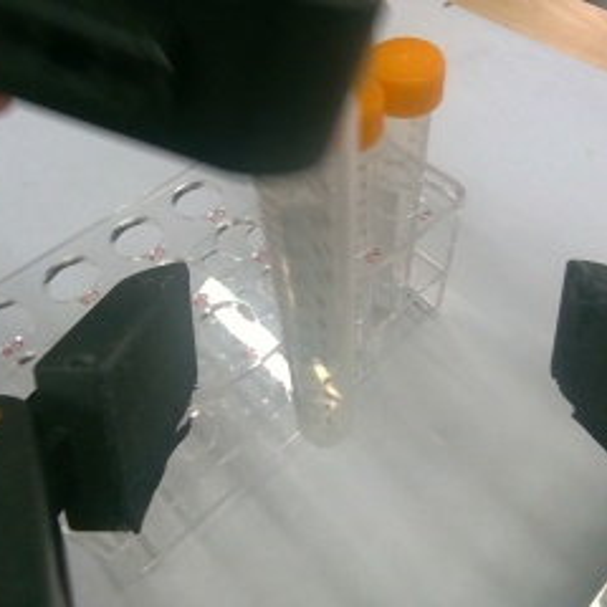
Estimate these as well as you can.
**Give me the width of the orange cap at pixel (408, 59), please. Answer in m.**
around 0.017 m

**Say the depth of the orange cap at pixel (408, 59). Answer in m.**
around 0.141 m

